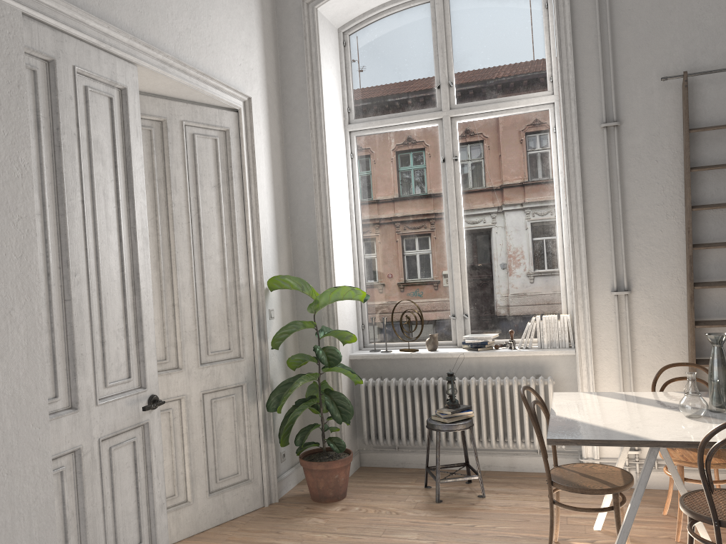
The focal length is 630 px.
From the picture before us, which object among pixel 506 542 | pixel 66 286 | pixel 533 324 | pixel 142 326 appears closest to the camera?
pixel 66 286

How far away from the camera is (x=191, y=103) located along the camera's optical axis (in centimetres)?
423

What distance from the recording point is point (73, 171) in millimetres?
2963

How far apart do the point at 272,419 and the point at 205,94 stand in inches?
89.8

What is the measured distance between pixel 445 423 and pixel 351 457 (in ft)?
2.37

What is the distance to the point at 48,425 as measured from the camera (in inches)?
106

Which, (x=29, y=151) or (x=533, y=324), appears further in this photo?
(x=533, y=324)

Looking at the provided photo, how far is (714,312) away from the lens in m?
4.20

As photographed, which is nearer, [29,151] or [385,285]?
[29,151]

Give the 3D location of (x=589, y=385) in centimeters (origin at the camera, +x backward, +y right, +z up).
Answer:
(-443, 159, -79)

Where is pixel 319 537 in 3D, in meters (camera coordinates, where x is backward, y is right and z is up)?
(-3.89, -0.27, -1.63)

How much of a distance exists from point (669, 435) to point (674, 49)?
2730 mm

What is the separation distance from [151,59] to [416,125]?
7.90 ft

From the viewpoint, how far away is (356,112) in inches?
217

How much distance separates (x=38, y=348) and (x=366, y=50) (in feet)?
12.6

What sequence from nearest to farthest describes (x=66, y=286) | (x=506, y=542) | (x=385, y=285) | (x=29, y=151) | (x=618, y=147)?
(x=29, y=151) < (x=66, y=286) < (x=506, y=542) < (x=618, y=147) < (x=385, y=285)

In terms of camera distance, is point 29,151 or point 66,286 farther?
point 66,286

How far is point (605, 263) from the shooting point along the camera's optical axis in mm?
4414

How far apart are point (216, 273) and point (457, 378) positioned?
6.55ft

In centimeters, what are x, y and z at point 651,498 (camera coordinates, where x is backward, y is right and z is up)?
(-415, 190, -149)

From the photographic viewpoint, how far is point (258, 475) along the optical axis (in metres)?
4.45

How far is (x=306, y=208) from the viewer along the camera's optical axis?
5111 mm

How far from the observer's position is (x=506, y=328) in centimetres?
513
